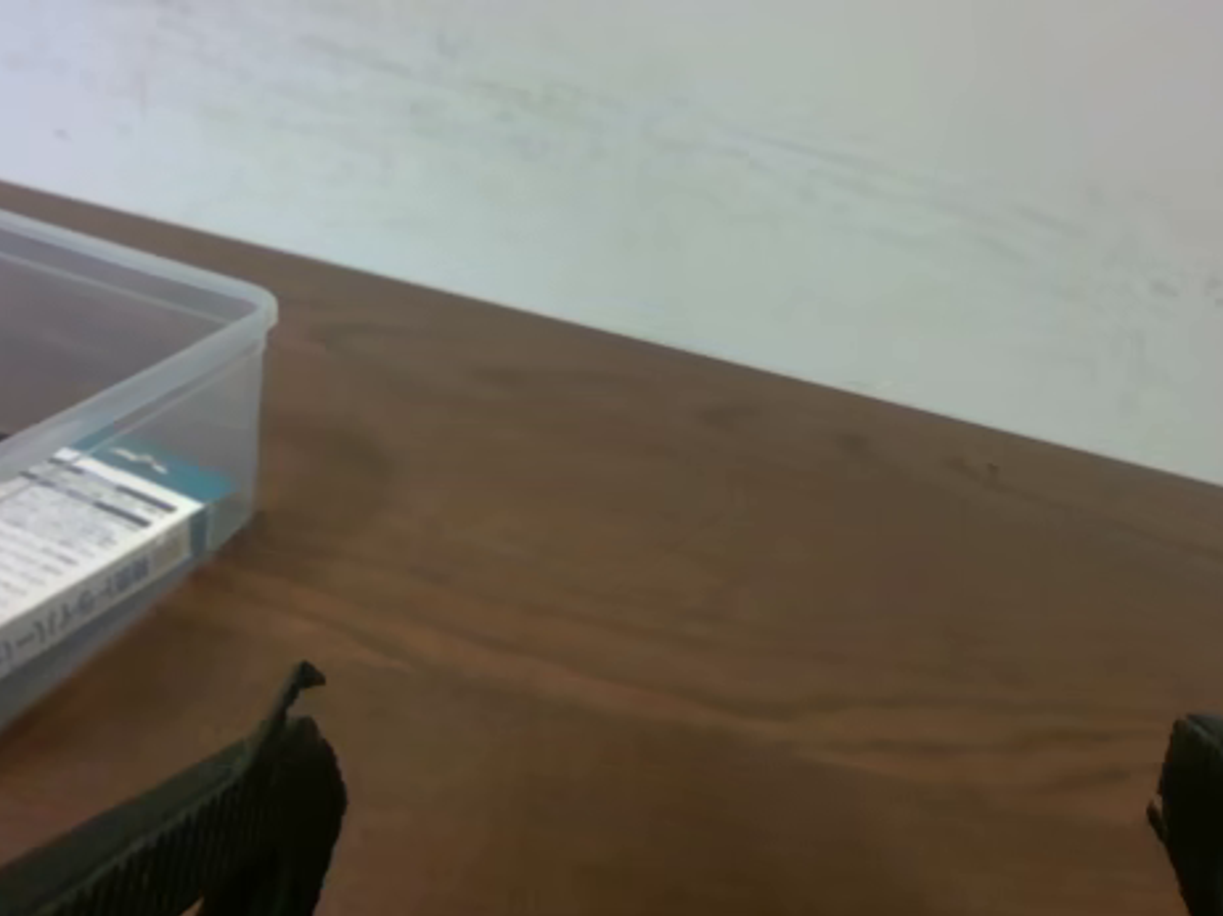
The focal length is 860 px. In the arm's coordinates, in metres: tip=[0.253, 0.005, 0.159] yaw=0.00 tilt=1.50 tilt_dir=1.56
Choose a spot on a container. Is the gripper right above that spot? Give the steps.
Container: pixel (80, 345)
Where the gripper would land: below the picture
Offset right in the picture: about -0.249 m
Offset up in the picture: about 0.250 m
Picture right, in the arm's axes = (cos(yaw), sin(yaw)) = (cos(0.00), sin(0.00)) = (1.000, 0.000)
Picture up, in the arm's axes = (-sin(yaw), cos(yaw)) = (0.000, 1.000)
Move = offset right * picture right + offset up * picture up = -0.249 * (1.000, 0.000) + 0.250 * (0.000, 1.000) = (-0.249, 0.250) m
Target = tip + move = (0.253, 0.005) + (-0.249, 0.250) = (0.004, 0.255) m
Length of the move = sqrt((-0.249)^2 + 0.250^2) = 0.353 m
Lined up (within 0.02 m)? 0.353 >= 0.02, so no
